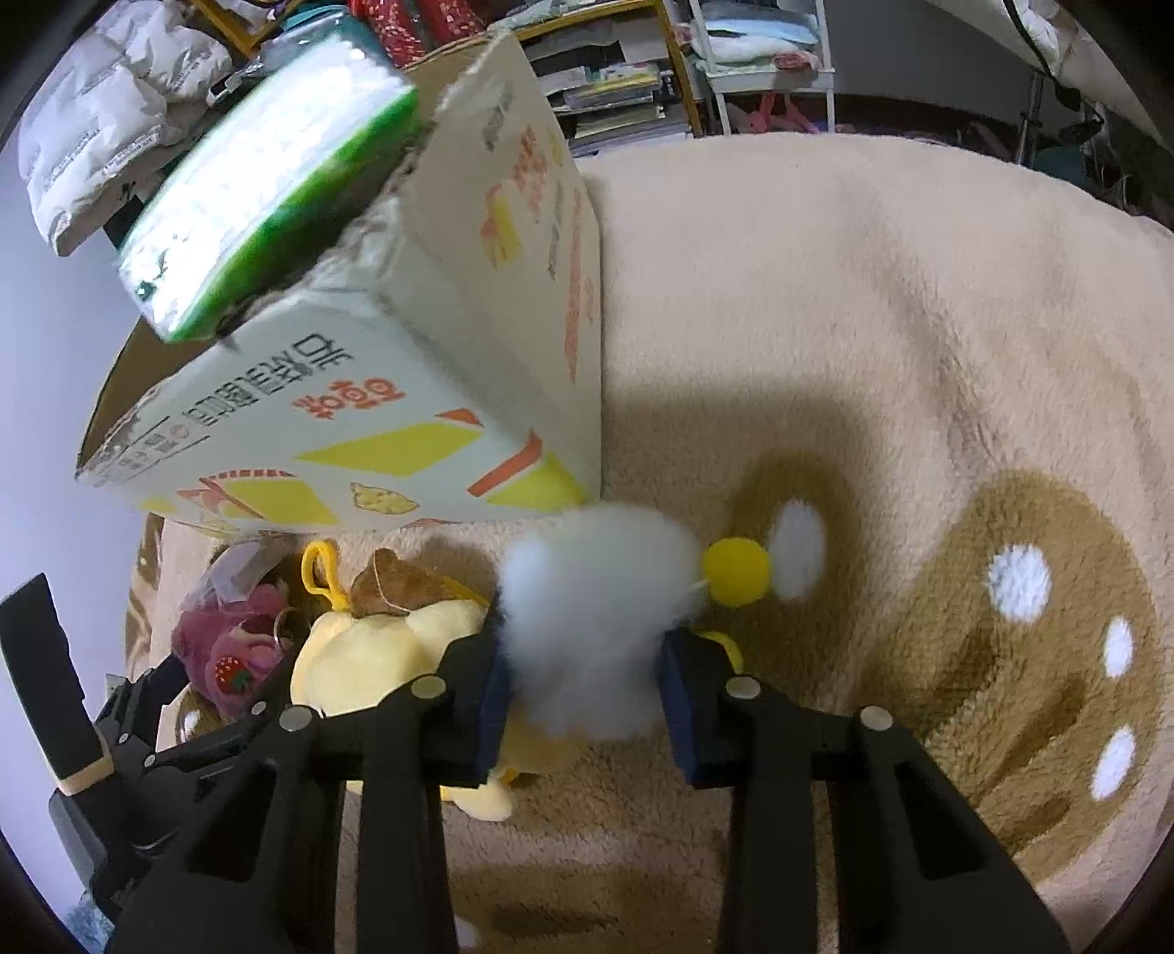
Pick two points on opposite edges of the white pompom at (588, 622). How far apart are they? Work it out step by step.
Physical span ~ 4.2 cm
Edges: (504, 628), (687, 617)
Span in pixels = sqrt((687 - 504)**2 + (628 - 617)**2) = 183 px
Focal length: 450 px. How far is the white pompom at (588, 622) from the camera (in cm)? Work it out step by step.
Depth = focal length * physical span / span in pixels = 450 * 4.2 / 183 = 10.3 cm
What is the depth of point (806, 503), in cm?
12.4
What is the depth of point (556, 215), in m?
0.12
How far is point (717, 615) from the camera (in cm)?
12.2
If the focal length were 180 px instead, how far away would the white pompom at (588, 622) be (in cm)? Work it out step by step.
Depth = focal length * physical span / span in pixels = 180 * 4.2 / 183 = 4.1 cm
